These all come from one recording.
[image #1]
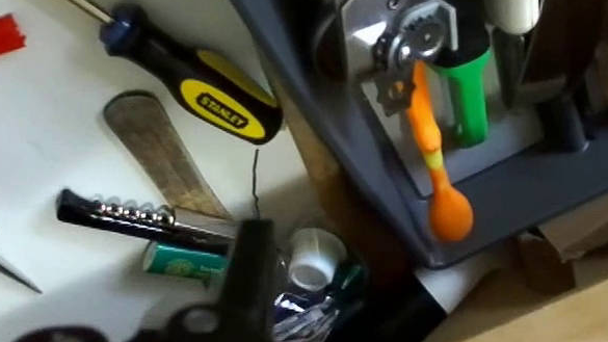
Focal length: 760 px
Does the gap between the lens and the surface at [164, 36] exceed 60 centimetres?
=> no
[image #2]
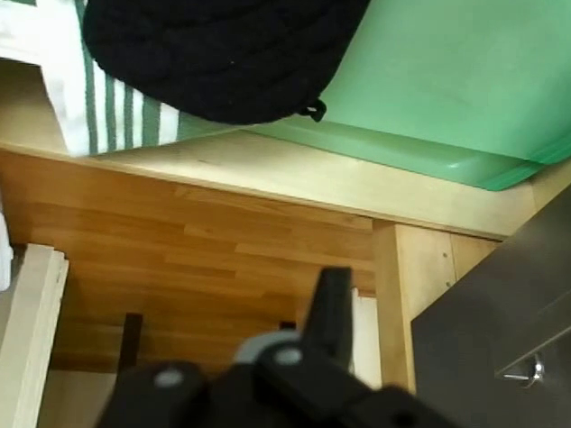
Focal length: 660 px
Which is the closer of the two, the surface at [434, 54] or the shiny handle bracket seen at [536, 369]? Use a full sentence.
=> Of the shiny handle bracket seen at [536, 369] and the surface at [434, 54], the one nearer the lens is the shiny handle bracket seen at [536, 369].
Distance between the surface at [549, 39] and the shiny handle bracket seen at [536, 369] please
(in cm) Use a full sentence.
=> A string stretched from the surface at [549, 39] to the shiny handle bracket seen at [536, 369] would measure 25.9 centimetres.
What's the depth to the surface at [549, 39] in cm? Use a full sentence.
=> The depth of the surface at [549, 39] is 48.7 centimetres.
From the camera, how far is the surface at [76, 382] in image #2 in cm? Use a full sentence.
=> The distance between the lens and the surface at [76, 382] in image #2 is 262.2 centimetres.
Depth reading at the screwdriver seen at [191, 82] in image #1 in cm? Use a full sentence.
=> Along the camera's viewing axis, the screwdriver seen at [191, 82] in image #1 is 34.9 centimetres out.
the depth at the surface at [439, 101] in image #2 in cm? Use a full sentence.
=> The distance between the lens and the surface at [439, 101] in image #2 is 54.7 centimetres.
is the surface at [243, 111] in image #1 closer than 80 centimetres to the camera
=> yes
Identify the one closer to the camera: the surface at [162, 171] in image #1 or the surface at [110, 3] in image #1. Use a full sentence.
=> In the depth comparison of the surface at [162, 171] in image #1 and the surface at [110, 3] in image #1, the closer one is the surface at [110, 3] in image #1.
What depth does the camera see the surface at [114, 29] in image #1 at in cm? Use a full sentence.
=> The surface at [114, 29] in image #1 lies at roughly 32.7 centimetres from the camera.
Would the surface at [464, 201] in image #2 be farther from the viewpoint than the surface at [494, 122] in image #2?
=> yes
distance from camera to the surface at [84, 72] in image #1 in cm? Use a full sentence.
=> The distance from the camera to the surface at [84, 72] in image #1 is 35.6 centimetres.
